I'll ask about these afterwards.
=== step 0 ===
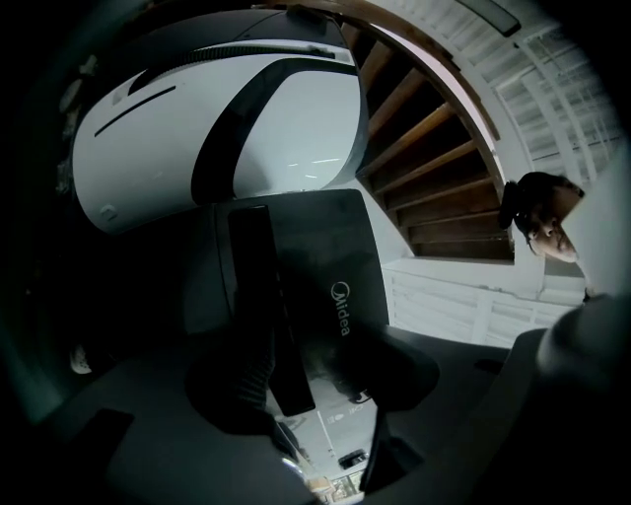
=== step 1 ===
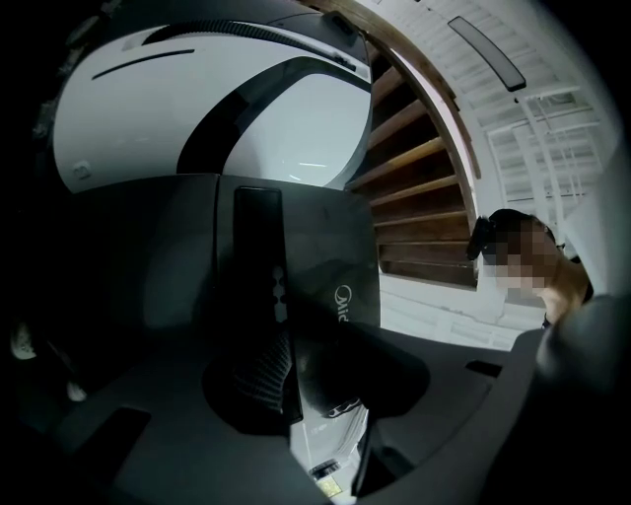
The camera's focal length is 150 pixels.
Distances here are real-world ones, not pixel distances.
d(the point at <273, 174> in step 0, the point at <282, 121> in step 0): 0.130 m.
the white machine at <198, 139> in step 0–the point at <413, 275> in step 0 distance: 2.504 m.
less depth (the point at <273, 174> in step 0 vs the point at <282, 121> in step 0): The point at <282, 121> in step 0.
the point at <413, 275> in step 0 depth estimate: 1.961 m.
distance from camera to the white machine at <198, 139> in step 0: 0.207 m.
